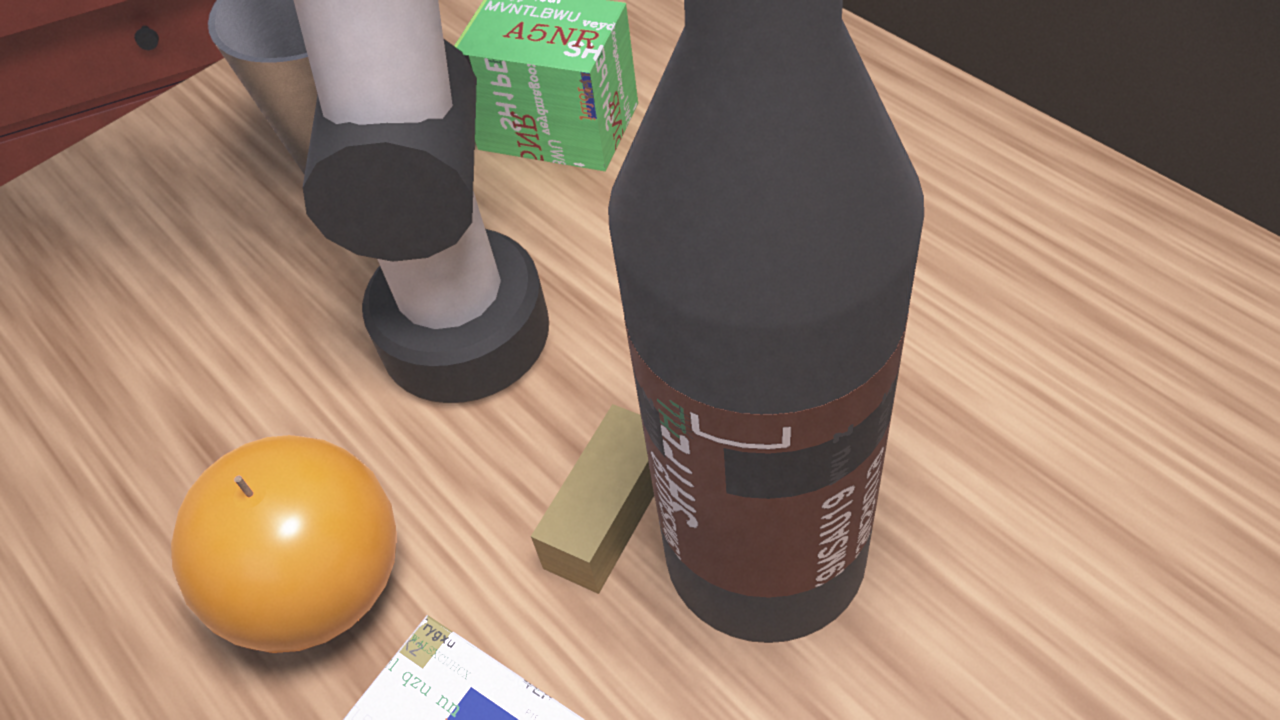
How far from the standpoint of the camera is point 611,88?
0.524m

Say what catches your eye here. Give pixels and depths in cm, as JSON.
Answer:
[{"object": "box", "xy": [552, 79], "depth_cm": 50.2}]

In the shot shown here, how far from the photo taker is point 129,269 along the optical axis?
533 mm

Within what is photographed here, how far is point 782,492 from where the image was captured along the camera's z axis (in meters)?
0.304

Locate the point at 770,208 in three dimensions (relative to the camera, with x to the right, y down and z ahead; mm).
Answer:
(27, -32, 229)

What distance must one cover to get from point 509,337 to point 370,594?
0.387 ft

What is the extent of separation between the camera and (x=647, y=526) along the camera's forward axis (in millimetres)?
425

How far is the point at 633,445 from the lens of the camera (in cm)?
41.5

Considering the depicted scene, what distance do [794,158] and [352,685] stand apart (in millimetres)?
273

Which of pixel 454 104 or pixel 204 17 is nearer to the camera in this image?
pixel 454 104

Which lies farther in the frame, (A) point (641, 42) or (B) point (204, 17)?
(B) point (204, 17)

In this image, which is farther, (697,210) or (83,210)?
(83,210)

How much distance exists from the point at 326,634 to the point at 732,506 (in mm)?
159

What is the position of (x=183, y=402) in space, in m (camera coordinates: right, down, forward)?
(-0.201, 0.019, 0.482)

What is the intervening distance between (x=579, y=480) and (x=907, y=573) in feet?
0.412

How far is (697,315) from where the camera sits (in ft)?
0.810

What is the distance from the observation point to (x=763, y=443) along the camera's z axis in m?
0.283

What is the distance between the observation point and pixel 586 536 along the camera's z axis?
0.394 m
